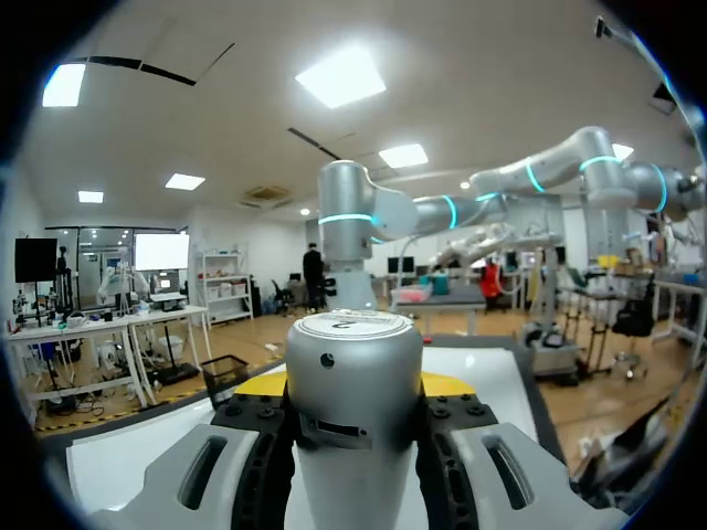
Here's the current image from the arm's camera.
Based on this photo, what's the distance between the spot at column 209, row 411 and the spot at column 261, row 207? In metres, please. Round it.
5.4 m

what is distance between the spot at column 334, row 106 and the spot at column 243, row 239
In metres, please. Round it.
4.2 m

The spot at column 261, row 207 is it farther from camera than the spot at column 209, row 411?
yes

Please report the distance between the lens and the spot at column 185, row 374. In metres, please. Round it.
1.7 m

